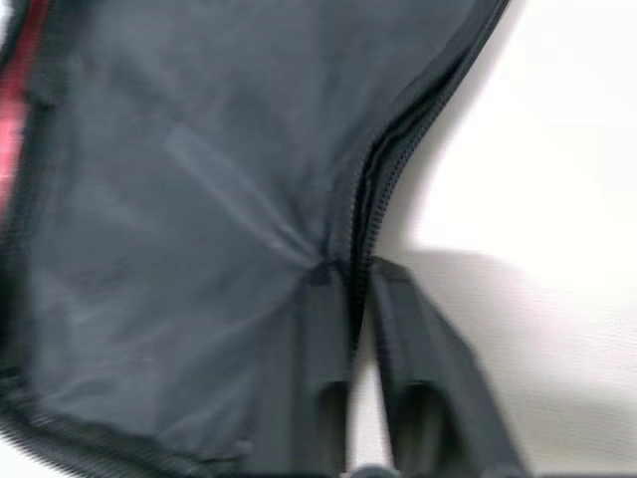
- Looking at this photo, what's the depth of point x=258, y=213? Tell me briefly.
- The camera depth at point x=258, y=213 is 10.8 centimeters.
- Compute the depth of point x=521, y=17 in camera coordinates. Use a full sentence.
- From the viewpoint of this photo, point x=521, y=17 is 10.9 centimeters away.
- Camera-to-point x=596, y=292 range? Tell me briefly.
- Point x=596, y=292 sits 9.4 centimeters from the camera.
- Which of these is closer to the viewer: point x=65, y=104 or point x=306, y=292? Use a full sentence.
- Looking at point x=65, y=104 and point x=306, y=292, the camera sits closer to point x=306, y=292.
